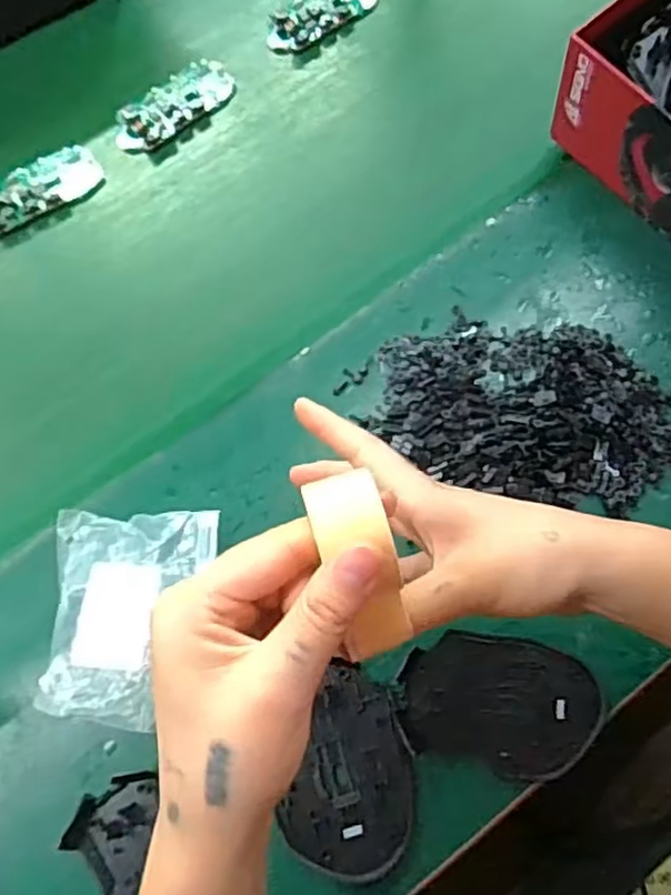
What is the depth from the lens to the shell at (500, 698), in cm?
42.2
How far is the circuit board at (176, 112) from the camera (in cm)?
56.2
